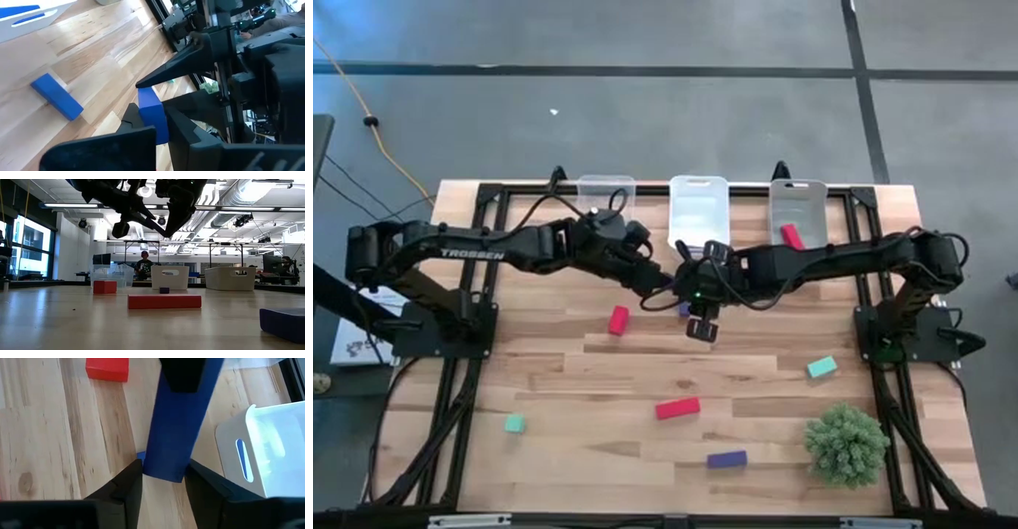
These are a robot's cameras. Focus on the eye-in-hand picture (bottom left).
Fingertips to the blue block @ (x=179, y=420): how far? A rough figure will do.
Approximately 4 cm
